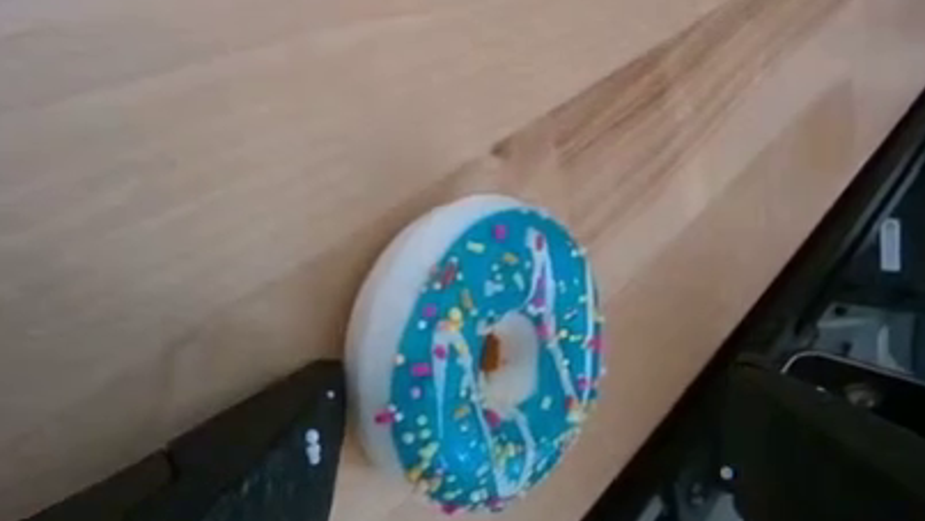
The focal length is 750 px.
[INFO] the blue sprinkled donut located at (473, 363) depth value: 10 cm
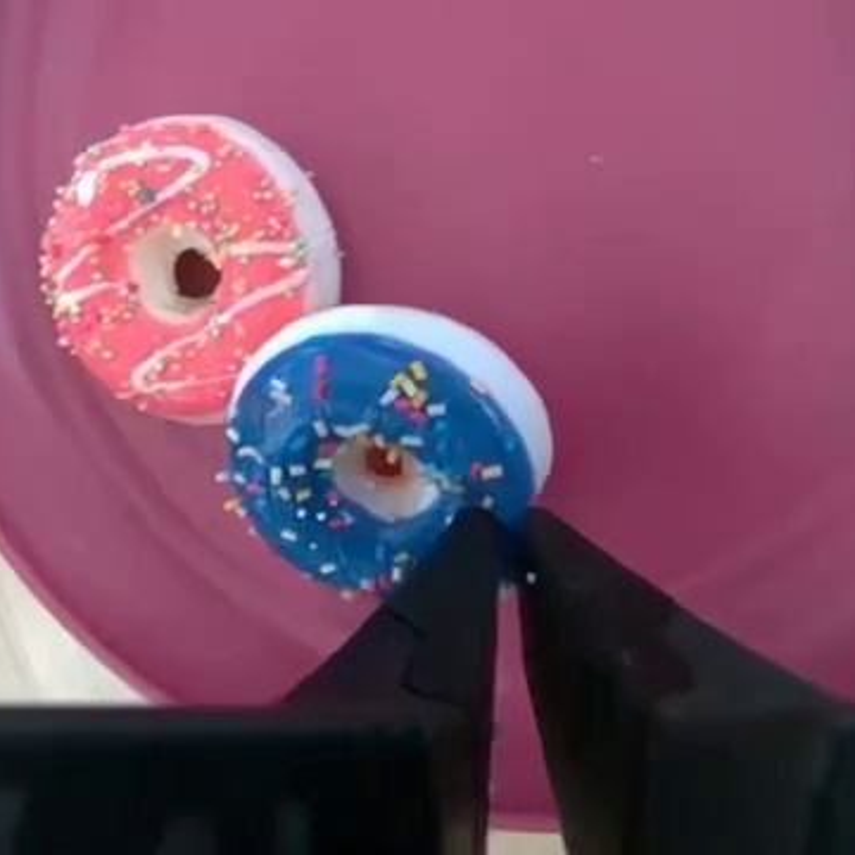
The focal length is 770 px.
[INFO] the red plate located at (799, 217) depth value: 11 cm
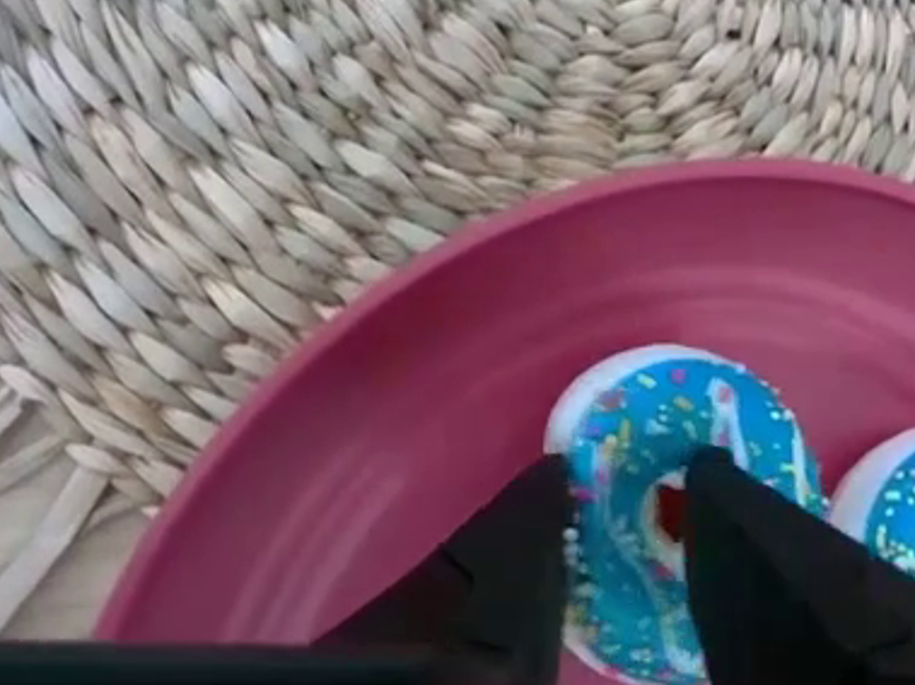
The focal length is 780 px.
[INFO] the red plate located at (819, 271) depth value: 13 cm
